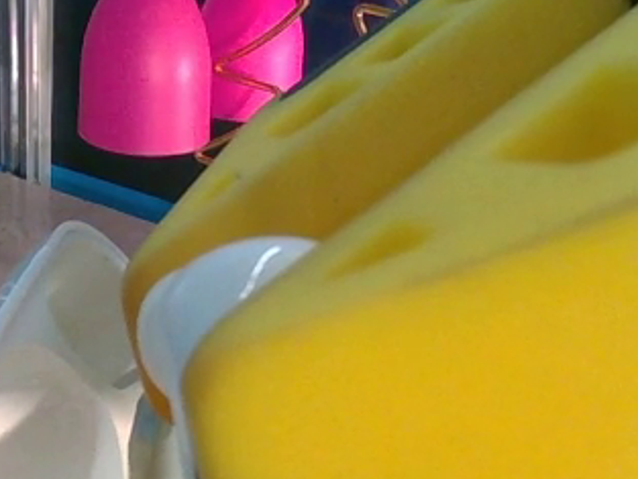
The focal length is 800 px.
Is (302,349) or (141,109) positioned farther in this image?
(141,109)

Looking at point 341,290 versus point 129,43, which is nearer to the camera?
point 341,290

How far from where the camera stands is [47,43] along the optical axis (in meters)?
0.777

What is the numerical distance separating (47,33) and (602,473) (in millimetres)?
816

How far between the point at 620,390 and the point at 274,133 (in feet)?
0.168

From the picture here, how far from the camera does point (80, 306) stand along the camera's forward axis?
84mm

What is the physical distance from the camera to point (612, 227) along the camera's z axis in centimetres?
3.5

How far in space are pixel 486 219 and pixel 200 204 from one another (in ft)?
0.121

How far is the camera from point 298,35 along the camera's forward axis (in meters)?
0.577

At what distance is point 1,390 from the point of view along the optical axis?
6.0 centimetres

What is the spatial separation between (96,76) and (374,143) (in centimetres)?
43.2

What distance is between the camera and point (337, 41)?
67.7 cm

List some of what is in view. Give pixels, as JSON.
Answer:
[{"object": "earbud", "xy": [206, 312]}]

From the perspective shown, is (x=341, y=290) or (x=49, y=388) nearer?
(x=341, y=290)

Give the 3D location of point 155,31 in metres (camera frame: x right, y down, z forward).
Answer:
(-0.095, -0.121, 0.464)

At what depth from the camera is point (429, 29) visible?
3.22 inches

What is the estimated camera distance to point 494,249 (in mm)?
37

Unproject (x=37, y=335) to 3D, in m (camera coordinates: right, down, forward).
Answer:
(-0.027, 0.009, 0.072)
